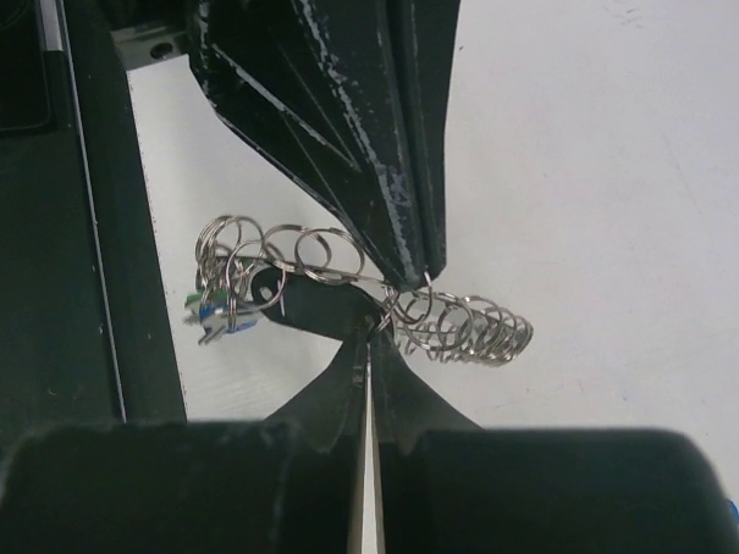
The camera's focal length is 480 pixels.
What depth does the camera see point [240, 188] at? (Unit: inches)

Around 13.2 inches

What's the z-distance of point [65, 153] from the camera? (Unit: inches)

Around 12.4 inches

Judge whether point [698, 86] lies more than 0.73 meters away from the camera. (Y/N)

N

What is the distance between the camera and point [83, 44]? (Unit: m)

Around 0.347 meters

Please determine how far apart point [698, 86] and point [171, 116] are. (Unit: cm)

Around 48.4 centimeters

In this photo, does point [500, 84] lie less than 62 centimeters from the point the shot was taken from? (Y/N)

Y

